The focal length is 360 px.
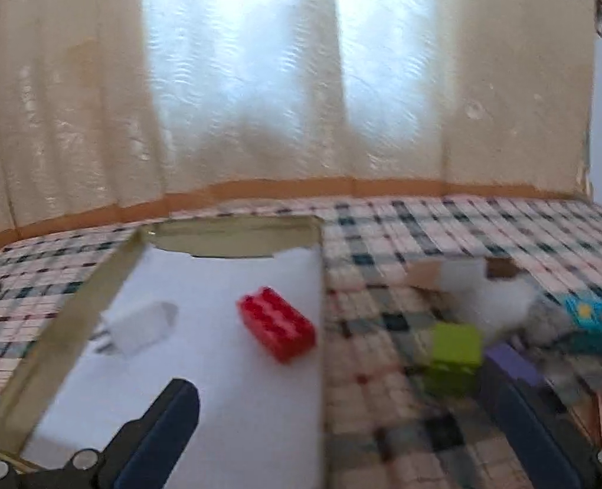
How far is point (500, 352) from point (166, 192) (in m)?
0.48

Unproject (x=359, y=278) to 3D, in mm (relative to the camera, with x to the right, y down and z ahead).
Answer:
(56, 32, 343)

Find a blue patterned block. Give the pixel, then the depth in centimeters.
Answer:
(596,323), 20.4 centimeters

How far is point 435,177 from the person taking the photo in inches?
21.35

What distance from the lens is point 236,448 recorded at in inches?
6.91

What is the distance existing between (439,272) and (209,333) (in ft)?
0.60

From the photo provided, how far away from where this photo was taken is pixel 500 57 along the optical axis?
0.44 metres

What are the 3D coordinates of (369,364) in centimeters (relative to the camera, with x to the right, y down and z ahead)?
(4.6, 8.3, 23.6)

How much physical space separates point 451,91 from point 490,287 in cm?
34.4

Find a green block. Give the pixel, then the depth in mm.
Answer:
(454, 354), 198 mm

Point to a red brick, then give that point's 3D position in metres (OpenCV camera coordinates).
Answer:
(275, 323), at (-0.018, 0.055, 0.247)

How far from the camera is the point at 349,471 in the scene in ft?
0.53

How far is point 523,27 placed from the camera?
41.1 cm

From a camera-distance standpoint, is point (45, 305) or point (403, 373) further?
point (45, 305)

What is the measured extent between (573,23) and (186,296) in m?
0.71

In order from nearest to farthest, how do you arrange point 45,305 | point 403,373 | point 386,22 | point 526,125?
1. point 403,373
2. point 45,305
3. point 386,22
4. point 526,125

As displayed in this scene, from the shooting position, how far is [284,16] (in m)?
0.41

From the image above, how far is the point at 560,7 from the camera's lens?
0.39m

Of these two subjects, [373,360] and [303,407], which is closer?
[303,407]

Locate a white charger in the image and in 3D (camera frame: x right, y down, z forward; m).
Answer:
[139, 330], at (-0.123, 0.061, 0.247)

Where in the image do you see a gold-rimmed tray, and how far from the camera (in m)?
(321, 347), 0.239 m

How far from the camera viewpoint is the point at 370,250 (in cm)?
39.5
